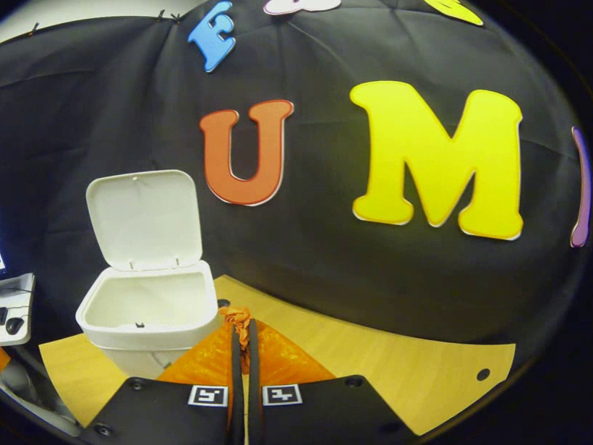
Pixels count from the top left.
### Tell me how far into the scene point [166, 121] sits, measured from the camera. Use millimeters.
693 millimeters

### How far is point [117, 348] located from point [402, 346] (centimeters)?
61.2 centimeters

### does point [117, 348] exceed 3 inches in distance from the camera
yes

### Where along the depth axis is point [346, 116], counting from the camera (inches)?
16.2 inches

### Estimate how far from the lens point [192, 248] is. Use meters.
0.403 meters

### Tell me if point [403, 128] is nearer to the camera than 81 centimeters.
yes

